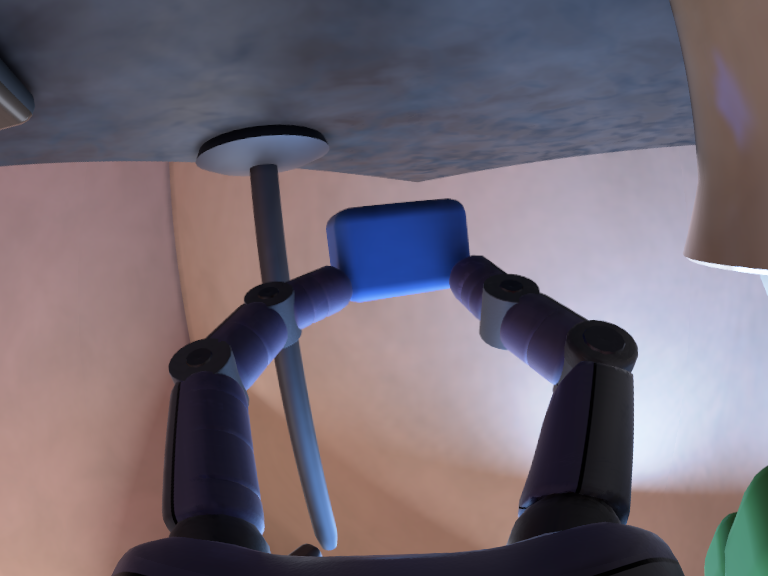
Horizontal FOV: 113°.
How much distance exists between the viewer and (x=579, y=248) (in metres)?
0.677

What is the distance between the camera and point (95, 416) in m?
1.246

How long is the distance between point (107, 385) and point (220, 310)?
61.9cm

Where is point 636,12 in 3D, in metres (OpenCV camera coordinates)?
(0.096, -0.104, 0.099)

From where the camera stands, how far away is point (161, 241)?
155.2 centimetres

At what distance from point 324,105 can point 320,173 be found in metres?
0.865

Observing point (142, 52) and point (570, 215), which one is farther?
point (570, 215)

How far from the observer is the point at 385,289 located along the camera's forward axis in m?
0.136

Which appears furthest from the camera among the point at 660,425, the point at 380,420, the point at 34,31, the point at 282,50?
the point at 380,420

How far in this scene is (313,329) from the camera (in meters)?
1.132

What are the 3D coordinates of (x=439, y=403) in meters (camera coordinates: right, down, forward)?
(0.136, 0.282, 0.917)

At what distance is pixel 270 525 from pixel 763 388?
1.923 m

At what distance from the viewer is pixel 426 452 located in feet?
3.159

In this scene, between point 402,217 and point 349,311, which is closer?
point 402,217

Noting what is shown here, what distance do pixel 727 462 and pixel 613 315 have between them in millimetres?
429

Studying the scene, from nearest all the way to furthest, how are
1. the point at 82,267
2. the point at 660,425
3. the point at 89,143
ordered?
the point at 89,143, the point at 660,425, the point at 82,267

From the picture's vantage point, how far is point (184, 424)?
70mm

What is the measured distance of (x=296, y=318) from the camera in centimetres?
11.9

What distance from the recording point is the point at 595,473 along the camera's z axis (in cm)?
5.3

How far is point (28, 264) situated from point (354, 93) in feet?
5.253

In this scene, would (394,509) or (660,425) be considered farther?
(394,509)

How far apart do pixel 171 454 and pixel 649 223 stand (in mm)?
758

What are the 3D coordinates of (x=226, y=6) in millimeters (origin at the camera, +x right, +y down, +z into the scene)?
(-49, -87, 91)
